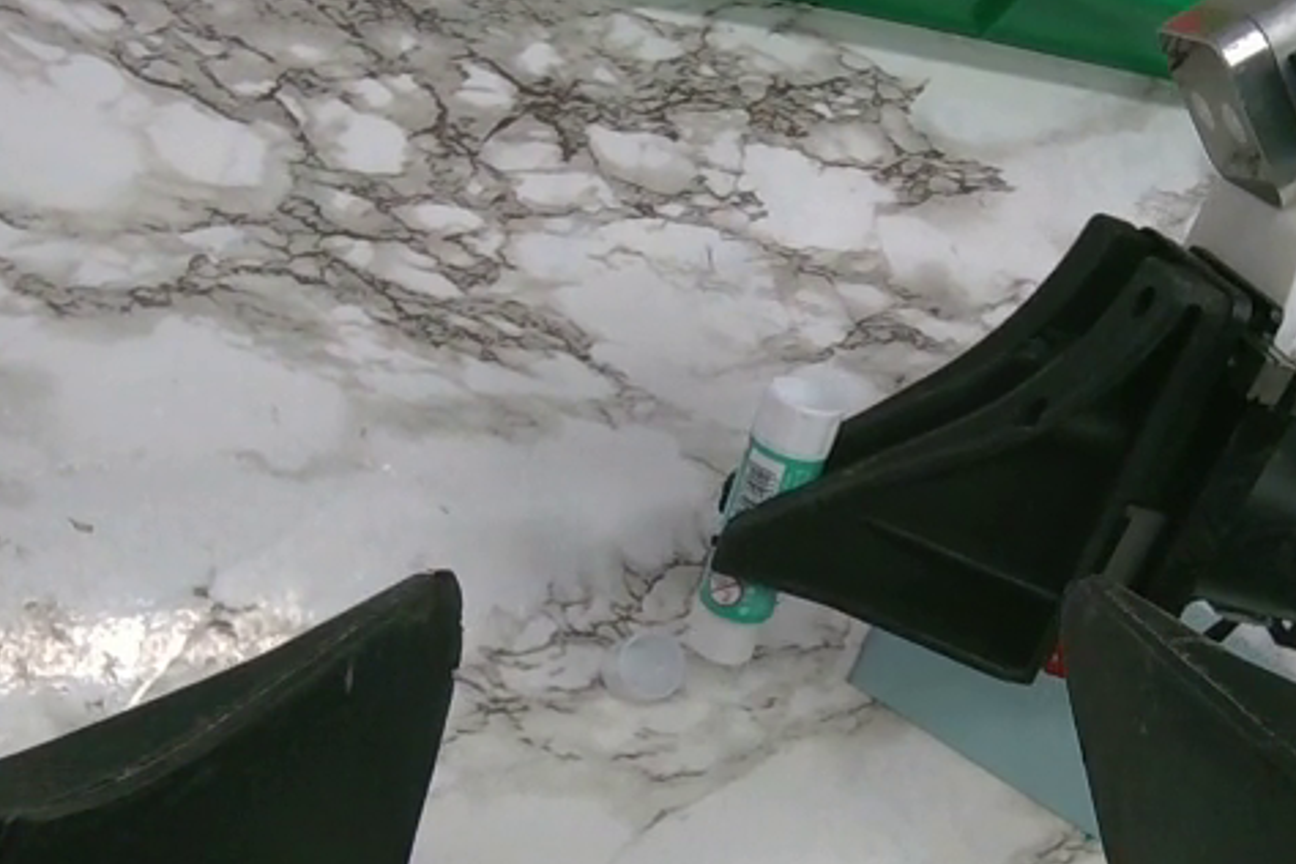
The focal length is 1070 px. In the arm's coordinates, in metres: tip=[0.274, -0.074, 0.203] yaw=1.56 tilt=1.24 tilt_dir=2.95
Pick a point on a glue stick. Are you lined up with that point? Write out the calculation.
Glue stick: at (799, 422)
Going straight down, the gripper lands at: (488, 712)
Offset right in the image ≈ 0.042 m
Offset up in the image ≈ 0.056 m
Image right, in the arm's axes = (cos(yaw), sin(yaw)) = (cos(1.56), sin(1.56)) = (0.011, 1.000)
Image up, in the arm's axes = (-sin(yaw), cos(yaw)) = (-1.000, 0.011)
Move = offset right × image right + offset up × image up = 0.042 × (0.011, 1.000) + 0.056 × (-1.000, 0.011) = (-0.056, 0.043) m
New position = tip + move = (0.274, -0.074) + (-0.056, 0.043) = (0.218, -0.031) m
Length of the move = √((-0.056)² + 0.043²) = 0.071 m
Lined up (within 0.02 m)? 0.071 ≥ 0.02, so no
